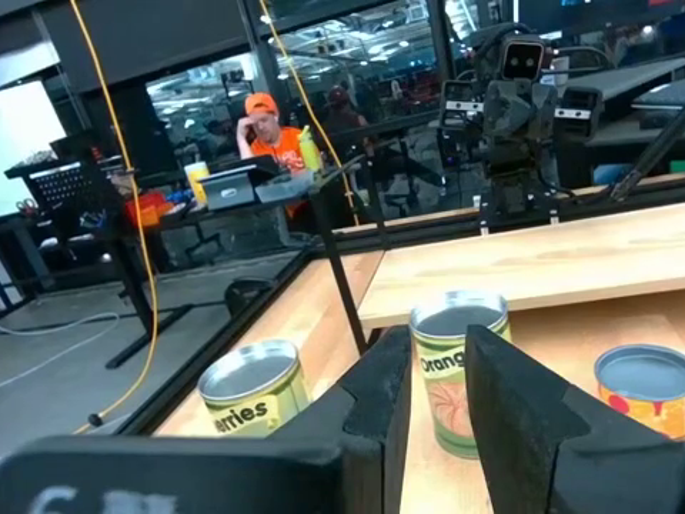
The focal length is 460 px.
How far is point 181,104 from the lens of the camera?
3791 mm

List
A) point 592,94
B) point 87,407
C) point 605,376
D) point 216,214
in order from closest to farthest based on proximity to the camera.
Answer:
point 605,376
point 592,94
point 216,214
point 87,407

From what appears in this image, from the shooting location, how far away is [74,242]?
2.510 meters

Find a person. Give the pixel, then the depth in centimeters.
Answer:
[263,127], 265.6 centimeters

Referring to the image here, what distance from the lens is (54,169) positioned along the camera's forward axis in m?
2.300

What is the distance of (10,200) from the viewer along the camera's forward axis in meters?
3.913

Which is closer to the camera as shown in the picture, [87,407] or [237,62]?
[87,407]

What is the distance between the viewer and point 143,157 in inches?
154.40

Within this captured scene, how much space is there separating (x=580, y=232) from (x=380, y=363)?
0.528 m

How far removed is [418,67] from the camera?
3.350 m

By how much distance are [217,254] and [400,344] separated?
13.510 ft

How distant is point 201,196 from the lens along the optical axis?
239.4 cm

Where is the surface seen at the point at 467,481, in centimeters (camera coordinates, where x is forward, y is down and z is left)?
(29.7, 15.0, -8.3)

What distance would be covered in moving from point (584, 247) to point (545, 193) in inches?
10.61

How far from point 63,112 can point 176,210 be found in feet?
7.103

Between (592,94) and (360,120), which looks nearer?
(592,94)

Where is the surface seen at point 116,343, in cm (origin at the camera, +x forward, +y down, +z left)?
(324.3, 57.9, 149.8)

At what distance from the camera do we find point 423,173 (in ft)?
11.217
